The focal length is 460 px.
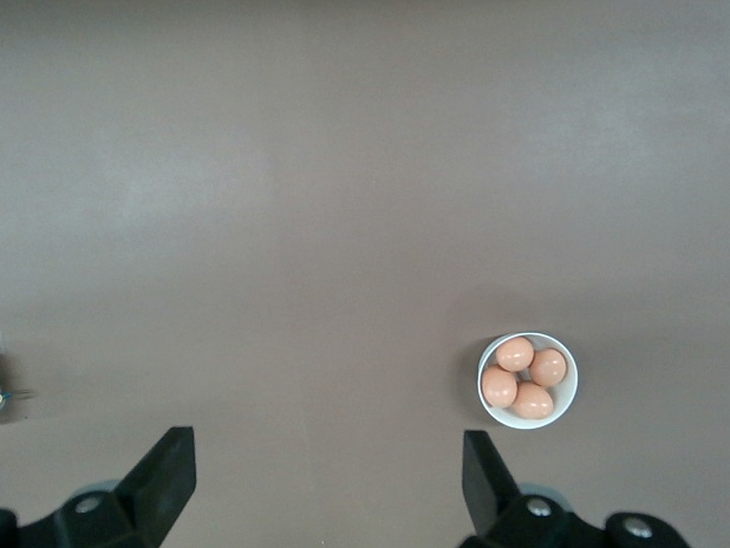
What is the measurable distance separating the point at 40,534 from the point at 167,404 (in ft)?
1.761

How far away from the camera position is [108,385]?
59.1 cm

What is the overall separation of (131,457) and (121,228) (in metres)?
0.303

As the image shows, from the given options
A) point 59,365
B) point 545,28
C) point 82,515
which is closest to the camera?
point 82,515

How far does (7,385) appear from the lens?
23.36 inches

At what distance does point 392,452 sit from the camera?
0.596 metres

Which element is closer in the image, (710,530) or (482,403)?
(482,403)

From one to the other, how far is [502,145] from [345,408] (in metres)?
0.381

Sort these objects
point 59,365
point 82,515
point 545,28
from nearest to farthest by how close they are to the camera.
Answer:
point 82,515, point 545,28, point 59,365

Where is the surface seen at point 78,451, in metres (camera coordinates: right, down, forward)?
(-0.381, 0.237, 0.602)

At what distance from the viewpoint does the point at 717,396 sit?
0.582 metres

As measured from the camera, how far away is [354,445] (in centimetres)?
59.6

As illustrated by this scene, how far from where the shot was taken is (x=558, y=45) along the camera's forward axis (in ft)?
1.756

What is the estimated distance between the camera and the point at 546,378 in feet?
1.761

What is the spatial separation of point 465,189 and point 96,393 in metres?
0.543

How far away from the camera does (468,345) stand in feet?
1.898

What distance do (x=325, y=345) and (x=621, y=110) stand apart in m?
0.460

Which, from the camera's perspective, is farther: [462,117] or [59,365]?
[59,365]

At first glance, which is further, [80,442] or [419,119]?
[80,442]

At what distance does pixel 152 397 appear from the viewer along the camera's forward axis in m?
0.592

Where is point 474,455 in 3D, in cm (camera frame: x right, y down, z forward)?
(3.1, 5.2, 13.1)

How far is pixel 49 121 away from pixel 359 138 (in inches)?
15.00

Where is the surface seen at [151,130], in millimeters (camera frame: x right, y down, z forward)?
(-260, -175, 552)
